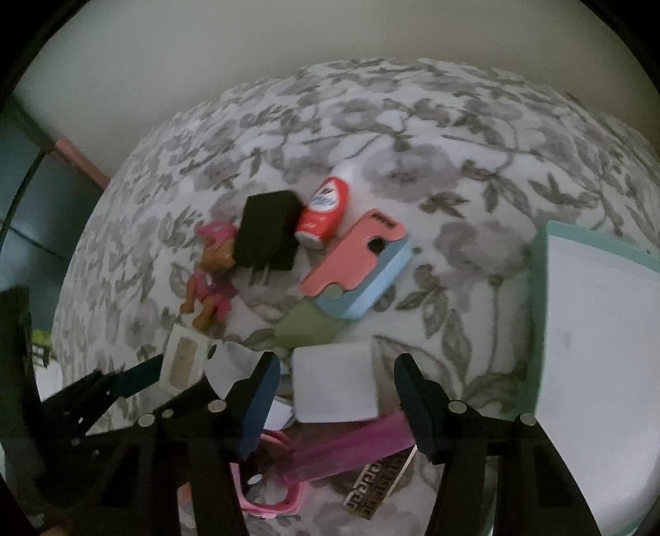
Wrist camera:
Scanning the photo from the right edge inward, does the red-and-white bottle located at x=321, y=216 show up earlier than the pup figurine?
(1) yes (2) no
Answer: (1)
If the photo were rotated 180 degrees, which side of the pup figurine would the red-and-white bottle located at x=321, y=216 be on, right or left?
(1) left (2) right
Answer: (1)
